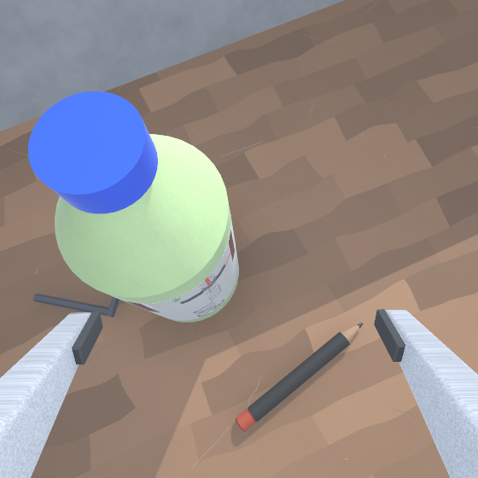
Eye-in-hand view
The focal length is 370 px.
**Question:** gripper pushed 10 cm where it points... still short of the surface at [328, 424]? Answer in JSON.
**Answer:** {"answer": false}

**Question:** sideways + vertical offset from gripper axis to the surface at [328, 424]
In centimetres, please. Answer in JSON. Positive means right and up.
**Answer:** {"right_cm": 5.2, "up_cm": -12.5}

**Question:** Which way should the end effector shift to line up with the hex key at [78, 305], left or right? Answer in JSON.
**Answer:** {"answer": "left"}

**Question:** Work out where to send the fingers, relative to themselves, to reach the bottle at [148, 232]. In centimetres, please. Answer in JSON. Positive means right and up and forward.
**Answer:** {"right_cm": -2.8, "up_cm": 1.8, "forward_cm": 1.8}

**Question:** what's the in-plane offset to the pen at [295, 378] from the tool tip's line
In centimetres, please. Answer in JSON. Use signs: + is right and up.
**Answer:** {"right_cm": 3.3, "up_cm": -10.0}

